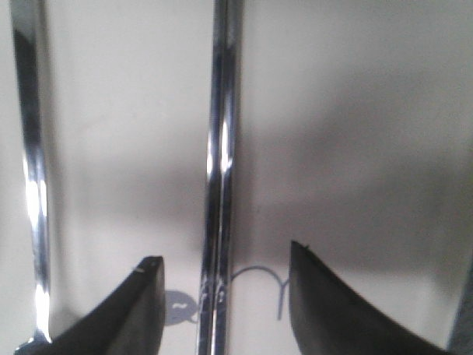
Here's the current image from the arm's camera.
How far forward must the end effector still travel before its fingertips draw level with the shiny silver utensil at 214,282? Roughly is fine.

~3 cm

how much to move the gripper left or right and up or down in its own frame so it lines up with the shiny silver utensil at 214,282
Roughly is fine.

left 1 cm, then down 2 cm

